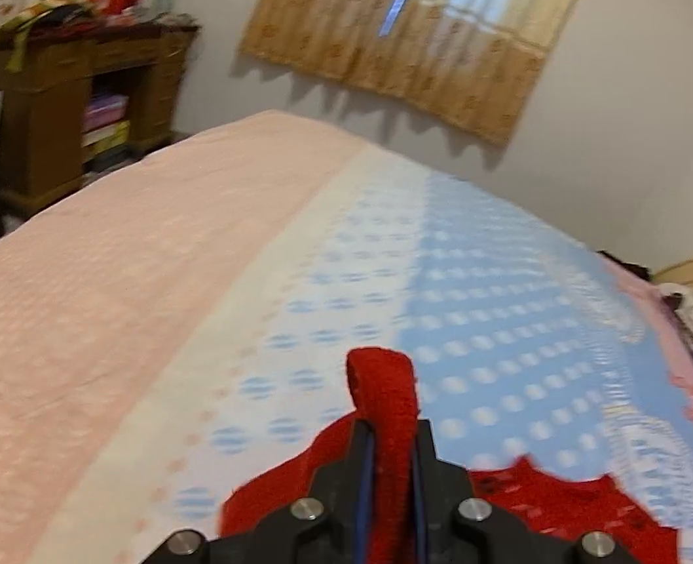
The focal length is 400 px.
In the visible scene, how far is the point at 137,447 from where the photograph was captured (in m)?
0.278

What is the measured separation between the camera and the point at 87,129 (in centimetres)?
142.4

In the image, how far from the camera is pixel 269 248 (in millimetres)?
576

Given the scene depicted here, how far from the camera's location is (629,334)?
2.617ft

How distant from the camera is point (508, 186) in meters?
2.020

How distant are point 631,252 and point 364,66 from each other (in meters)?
1.775

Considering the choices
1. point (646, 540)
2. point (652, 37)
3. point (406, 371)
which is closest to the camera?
point (406, 371)

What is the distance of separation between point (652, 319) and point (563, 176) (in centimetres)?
120.8

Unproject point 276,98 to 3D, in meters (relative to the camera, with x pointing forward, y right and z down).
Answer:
(2.025, -0.406, -1.021)

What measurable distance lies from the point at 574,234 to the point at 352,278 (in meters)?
1.972

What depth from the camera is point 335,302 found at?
528mm

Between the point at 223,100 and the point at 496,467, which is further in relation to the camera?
the point at 223,100

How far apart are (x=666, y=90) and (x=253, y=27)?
2.263 m

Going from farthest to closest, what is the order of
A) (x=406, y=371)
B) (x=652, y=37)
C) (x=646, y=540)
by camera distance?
(x=652, y=37) → (x=646, y=540) → (x=406, y=371)

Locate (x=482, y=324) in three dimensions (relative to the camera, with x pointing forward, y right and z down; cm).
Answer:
(60.4, 21.5, 6.6)

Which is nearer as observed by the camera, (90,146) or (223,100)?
(90,146)

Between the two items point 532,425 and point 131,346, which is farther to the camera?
point 532,425

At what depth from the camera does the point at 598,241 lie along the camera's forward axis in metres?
2.017

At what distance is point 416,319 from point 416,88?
1.656 metres

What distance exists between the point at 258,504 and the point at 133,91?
218.0 centimetres

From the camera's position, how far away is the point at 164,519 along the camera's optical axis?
0.788ft

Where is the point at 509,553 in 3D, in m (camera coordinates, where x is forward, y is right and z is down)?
(0.053, 0.028, 0.047)

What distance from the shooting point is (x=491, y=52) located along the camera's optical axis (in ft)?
5.445
